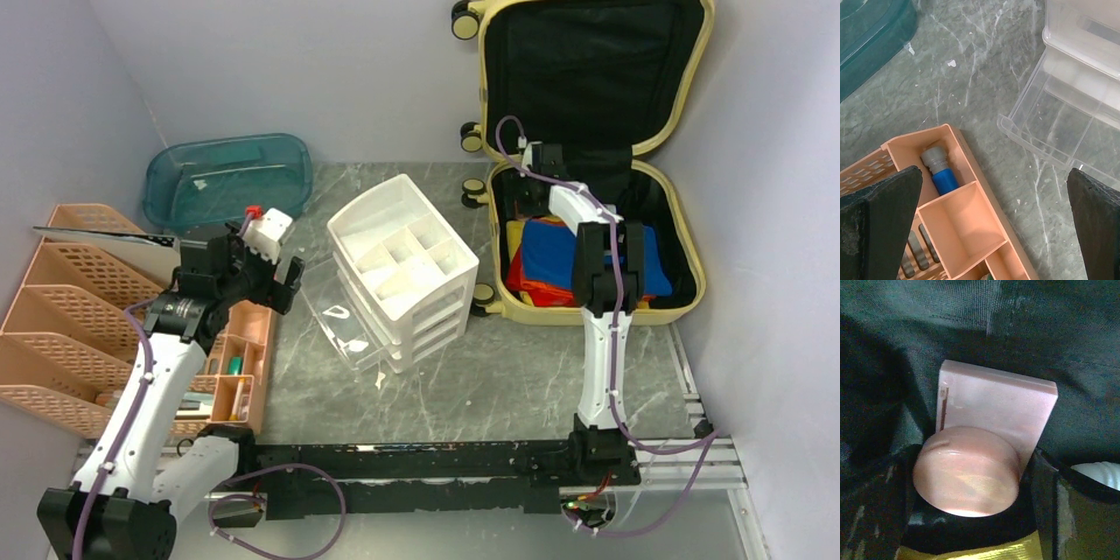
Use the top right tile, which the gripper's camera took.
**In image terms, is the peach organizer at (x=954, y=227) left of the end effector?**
yes

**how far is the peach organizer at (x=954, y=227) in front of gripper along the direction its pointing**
about 3.6 cm

